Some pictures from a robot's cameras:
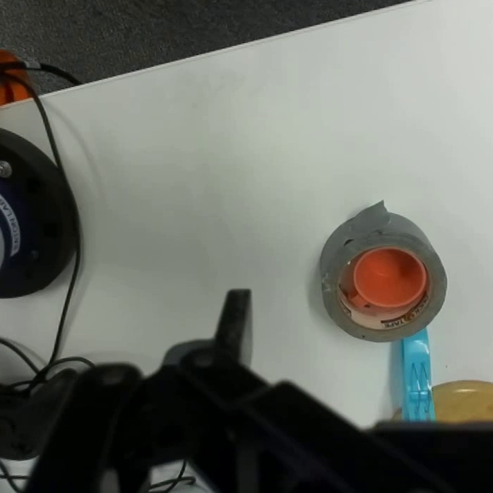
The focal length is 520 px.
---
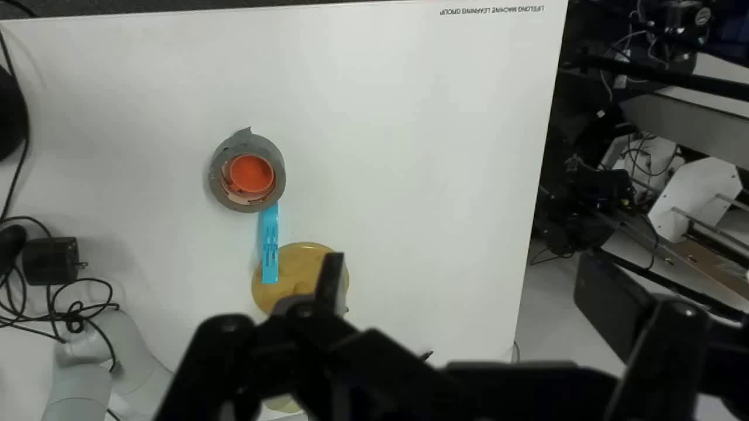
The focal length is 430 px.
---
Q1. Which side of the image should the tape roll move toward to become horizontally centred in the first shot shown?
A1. left

